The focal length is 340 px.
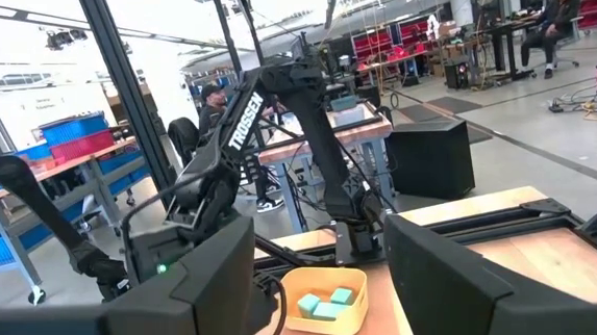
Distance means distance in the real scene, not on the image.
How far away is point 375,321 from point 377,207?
0.708 feet

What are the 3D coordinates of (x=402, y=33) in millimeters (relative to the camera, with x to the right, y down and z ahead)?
(1615, -2075, 5267)

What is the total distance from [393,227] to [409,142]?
2.592m

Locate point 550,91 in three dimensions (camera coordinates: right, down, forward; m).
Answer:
(3.324, -1.008, 4.479)

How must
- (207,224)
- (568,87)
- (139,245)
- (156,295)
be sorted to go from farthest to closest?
(568,87)
(207,224)
(139,245)
(156,295)

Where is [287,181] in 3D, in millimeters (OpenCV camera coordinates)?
(-67, 81, 1962)

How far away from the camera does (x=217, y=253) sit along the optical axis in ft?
0.248

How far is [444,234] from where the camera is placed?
67.6 centimetres

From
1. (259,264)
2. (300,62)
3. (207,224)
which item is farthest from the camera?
(259,264)

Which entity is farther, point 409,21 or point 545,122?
point 409,21

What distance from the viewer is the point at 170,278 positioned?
0.064m

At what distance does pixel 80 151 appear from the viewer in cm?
345.3

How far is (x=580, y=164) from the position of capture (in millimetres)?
2499

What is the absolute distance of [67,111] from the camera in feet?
14.344

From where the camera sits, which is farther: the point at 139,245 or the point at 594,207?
the point at 594,207

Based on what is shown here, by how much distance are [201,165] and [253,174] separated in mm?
1658

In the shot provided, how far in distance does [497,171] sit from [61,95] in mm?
5080

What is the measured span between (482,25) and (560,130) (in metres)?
2.629

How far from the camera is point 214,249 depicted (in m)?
0.078

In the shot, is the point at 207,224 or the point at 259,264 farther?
the point at 259,264

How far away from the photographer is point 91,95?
14.837 feet

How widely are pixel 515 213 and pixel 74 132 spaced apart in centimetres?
395.4

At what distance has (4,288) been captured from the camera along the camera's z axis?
9.766 feet
